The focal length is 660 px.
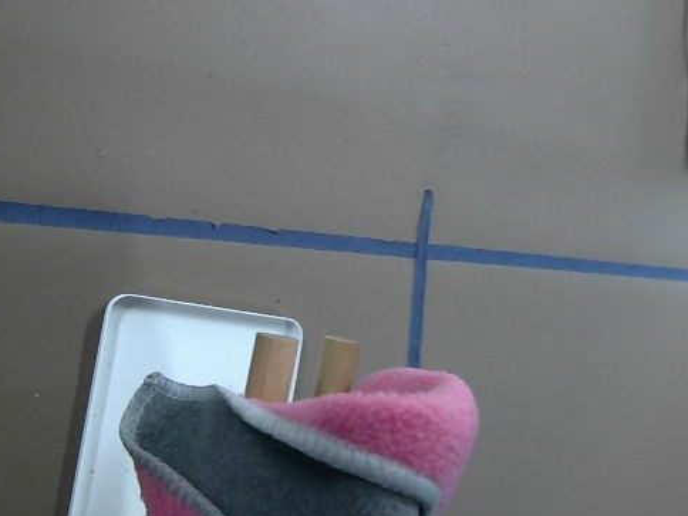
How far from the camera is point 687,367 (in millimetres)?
544

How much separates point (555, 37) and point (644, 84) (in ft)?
0.314

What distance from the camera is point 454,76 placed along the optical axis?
427mm

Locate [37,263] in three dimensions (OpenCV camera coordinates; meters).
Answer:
(-0.145, 0.003, 0.310)

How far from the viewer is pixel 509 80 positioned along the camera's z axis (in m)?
0.449

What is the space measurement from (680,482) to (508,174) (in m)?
0.308

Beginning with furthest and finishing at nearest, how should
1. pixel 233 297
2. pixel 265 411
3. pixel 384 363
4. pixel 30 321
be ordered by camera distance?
pixel 384 363 > pixel 233 297 > pixel 30 321 > pixel 265 411

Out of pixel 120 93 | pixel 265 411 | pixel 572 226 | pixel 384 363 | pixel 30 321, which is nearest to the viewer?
pixel 265 411

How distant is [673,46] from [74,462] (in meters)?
0.516

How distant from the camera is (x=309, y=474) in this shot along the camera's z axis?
165mm

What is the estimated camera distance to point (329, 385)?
26.4 cm

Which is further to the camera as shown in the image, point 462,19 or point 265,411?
point 462,19

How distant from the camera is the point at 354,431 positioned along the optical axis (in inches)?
6.32

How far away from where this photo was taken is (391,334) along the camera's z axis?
40.7cm

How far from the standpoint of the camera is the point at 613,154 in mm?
499

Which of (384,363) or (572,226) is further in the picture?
(572,226)

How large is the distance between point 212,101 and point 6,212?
117mm

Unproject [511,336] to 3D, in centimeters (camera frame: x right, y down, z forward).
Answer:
(11.4, 5.4, 45.3)

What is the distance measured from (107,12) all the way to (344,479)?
0.875ft

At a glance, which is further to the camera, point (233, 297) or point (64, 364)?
point (233, 297)

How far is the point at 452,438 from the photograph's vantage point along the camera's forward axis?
164 mm

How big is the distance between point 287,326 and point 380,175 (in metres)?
0.107

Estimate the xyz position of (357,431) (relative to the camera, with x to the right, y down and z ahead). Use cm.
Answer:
(0.3, 4.2, 16.0)
